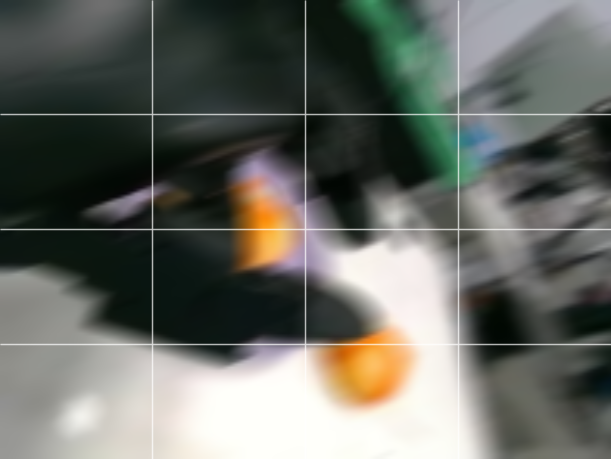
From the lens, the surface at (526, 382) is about 258.9cm away.
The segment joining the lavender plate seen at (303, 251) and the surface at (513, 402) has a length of 265.4cm.
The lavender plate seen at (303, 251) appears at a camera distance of 36.8cm.
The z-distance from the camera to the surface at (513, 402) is 240.1cm.
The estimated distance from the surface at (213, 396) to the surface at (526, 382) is 297.8cm.
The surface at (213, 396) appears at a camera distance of 23.8cm.
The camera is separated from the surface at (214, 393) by 24.0cm.
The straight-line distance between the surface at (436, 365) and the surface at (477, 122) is 177.9cm.
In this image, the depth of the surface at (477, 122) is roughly 197.9cm.
